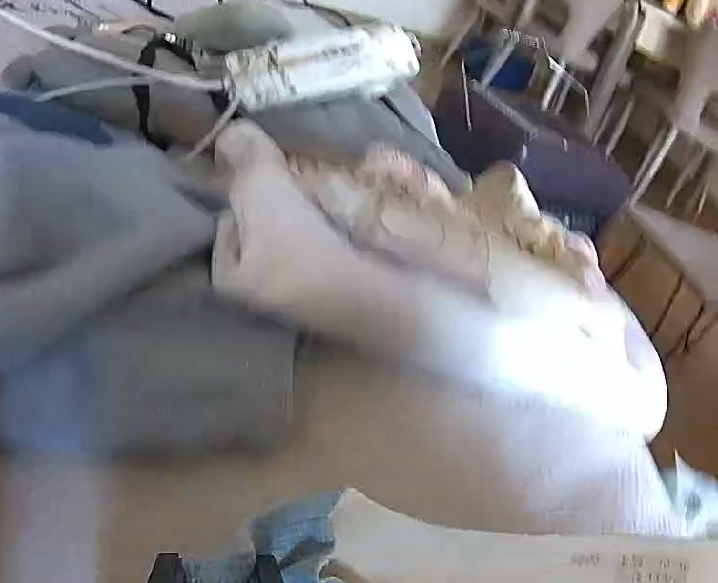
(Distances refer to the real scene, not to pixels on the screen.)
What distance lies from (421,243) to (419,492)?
130 mm

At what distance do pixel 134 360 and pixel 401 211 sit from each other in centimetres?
16.1

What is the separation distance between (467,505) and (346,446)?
73 millimetres

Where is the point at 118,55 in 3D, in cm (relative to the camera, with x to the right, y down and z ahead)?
(-19.2, -20.5, 55.6)

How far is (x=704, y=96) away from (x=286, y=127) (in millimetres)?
2226

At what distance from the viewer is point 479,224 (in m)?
0.485

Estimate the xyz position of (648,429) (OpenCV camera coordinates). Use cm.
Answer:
(20.8, 8.8, 46.9)

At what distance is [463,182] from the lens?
655 mm

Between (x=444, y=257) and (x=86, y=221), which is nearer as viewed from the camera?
(x=86, y=221)

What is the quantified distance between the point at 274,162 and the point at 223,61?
0.740ft

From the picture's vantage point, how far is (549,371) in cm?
42.6

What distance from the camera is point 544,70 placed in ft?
9.165

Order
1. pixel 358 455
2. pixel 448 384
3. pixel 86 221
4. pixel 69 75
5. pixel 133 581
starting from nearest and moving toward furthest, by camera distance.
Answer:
pixel 133 581 < pixel 86 221 < pixel 358 455 < pixel 448 384 < pixel 69 75

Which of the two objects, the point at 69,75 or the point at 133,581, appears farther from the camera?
the point at 69,75

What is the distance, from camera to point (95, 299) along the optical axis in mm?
292

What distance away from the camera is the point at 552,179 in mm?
997

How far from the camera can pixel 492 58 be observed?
9.947 ft

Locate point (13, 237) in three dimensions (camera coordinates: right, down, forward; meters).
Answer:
(-0.145, -0.026, 0.278)

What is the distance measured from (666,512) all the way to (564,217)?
2.186 feet

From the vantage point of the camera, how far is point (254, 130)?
0.470 metres

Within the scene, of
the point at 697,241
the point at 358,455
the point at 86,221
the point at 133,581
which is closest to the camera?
the point at 133,581

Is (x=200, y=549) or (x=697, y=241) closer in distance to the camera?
(x=200, y=549)

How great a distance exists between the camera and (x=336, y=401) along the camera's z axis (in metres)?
0.384
